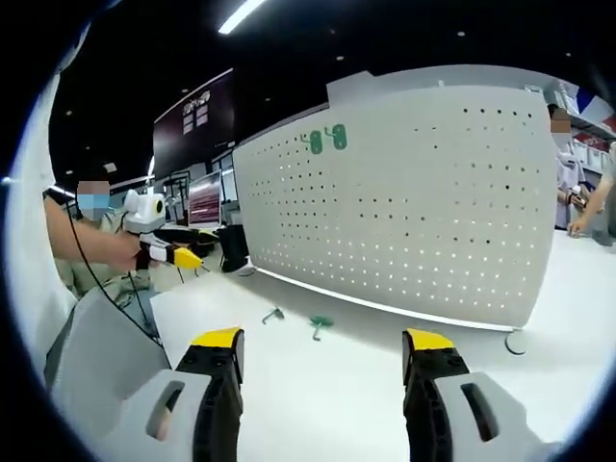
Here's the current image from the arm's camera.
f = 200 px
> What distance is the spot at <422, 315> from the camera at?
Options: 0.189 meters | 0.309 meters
0.309 meters
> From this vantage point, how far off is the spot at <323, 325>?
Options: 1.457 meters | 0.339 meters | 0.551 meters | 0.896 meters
0.339 meters
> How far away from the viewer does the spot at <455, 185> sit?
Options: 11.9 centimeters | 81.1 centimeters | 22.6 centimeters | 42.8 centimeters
22.6 centimeters
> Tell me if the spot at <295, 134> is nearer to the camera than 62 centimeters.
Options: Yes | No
Yes
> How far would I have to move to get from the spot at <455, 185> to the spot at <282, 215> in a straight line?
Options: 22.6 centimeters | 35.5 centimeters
35.5 centimeters
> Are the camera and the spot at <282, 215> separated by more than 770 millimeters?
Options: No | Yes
No
